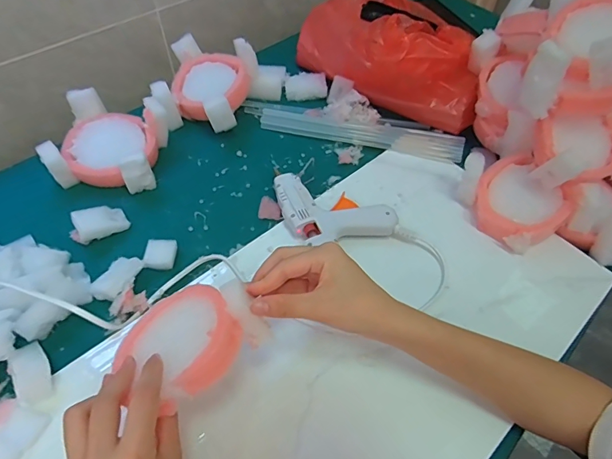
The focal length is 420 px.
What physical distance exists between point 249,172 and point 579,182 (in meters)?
0.374

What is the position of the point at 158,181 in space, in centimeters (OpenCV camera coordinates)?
(-17.5, -5.7, 52.0)

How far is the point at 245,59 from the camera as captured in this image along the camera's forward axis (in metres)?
0.573

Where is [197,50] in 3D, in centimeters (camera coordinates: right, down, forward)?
(-14.9, -24.7, 59.5)

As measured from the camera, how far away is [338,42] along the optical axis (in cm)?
53.9

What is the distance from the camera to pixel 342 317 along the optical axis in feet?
1.019

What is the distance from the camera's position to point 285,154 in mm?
552

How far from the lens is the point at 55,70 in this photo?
623 mm

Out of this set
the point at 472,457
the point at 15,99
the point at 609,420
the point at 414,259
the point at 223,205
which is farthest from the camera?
the point at 15,99

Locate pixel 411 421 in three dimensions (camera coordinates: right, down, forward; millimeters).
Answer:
(90, 163, 355)

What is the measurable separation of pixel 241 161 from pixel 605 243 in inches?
17.16

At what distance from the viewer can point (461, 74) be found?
552 millimetres

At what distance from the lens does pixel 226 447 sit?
34.0 cm

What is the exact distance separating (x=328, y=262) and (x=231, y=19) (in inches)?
23.91

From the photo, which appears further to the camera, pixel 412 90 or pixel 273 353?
pixel 412 90

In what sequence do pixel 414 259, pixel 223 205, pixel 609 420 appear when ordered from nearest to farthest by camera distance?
pixel 609 420 → pixel 414 259 → pixel 223 205

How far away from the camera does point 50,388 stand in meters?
0.358

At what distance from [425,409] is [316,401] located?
9.4cm

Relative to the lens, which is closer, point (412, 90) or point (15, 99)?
point (412, 90)

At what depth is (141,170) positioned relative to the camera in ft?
1.597

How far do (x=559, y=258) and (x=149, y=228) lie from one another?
0.455 meters

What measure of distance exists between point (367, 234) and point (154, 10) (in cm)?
49.7

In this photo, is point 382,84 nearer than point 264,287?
No
